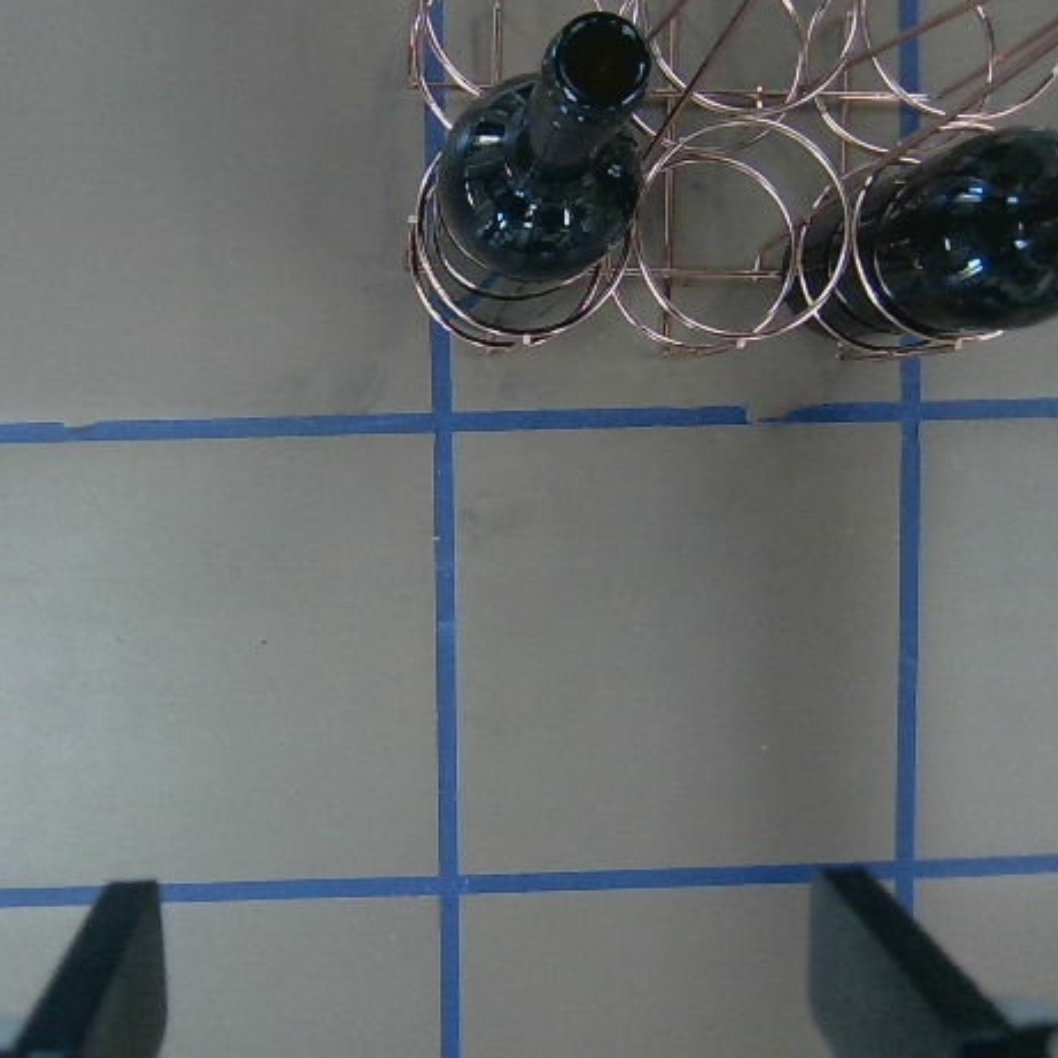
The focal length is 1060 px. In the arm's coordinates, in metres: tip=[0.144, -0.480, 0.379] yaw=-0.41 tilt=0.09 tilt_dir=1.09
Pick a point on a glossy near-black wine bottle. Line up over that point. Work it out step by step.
Glossy near-black wine bottle: pixel (999, 232)
Spot straight below the gripper: (422, 615)
Offset right in the image ≈ 0.193 m
Offset up in the image ≈ 0.148 m
Image right, in the arm's axes = (cos(yaw), sin(yaw)) = (cos(-0.41), sin(-0.41)) = (0.917, -0.399)
Image up, in the arm's axes = (-sin(yaw), cos(yaw)) = (0.399, 0.917)
Move = offset right × image right + offset up × image up = 0.193 × (0.917, -0.399) + 0.148 × (0.399, 0.917) = (0.236, 0.059) m
Target = tip + move = (0.144, -0.480) + (0.236, 0.059) = (0.380, -0.421) m
Length of the move = √(0.236² + 0.059²) = 0.243 m
Lined up to begin with (within 0.02 m)? 0.243 ≥ 0.02, so no
